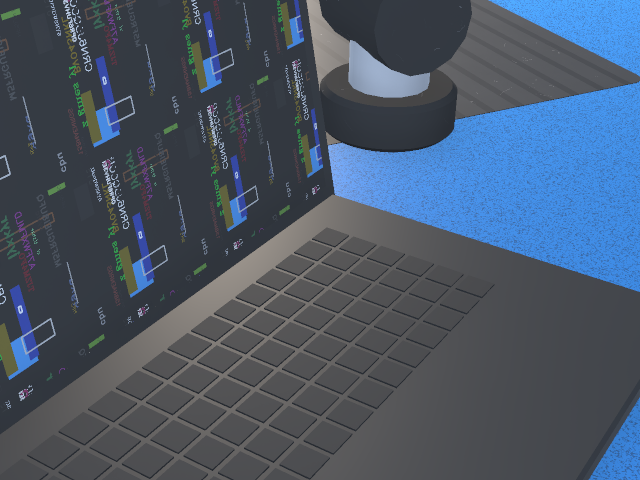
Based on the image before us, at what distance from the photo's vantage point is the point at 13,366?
1.580 feet

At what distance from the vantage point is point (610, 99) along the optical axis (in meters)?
0.860

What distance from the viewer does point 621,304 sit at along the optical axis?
0.581 metres

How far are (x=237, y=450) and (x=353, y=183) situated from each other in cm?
28.9

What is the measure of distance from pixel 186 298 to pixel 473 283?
15.9 centimetres

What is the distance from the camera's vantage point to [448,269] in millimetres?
607

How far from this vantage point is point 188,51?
553 millimetres

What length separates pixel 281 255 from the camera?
0.619m

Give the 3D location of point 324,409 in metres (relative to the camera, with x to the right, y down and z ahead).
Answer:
(0.002, 0.079, 0.498)

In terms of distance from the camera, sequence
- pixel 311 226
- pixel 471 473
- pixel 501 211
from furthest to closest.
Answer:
pixel 501 211 > pixel 311 226 > pixel 471 473

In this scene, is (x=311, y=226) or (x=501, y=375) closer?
(x=501, y=375)

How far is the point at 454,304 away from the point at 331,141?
0.239m

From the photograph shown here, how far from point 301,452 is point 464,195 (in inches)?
11.40

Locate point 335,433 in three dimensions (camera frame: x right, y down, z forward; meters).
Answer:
(0.007, 0.088, 0.484)

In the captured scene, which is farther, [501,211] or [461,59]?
[461,59]

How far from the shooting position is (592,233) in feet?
2.204

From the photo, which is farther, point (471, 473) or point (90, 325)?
point (90, 325)

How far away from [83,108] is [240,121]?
119mm

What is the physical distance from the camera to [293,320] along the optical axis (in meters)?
0.562

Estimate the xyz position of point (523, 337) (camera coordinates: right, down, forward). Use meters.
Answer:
(0.105, 0.050, 0.553)

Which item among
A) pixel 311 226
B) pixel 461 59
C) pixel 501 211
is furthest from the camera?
pixel 461 59

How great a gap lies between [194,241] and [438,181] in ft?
0.714

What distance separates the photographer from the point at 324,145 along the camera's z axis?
0.670 metres
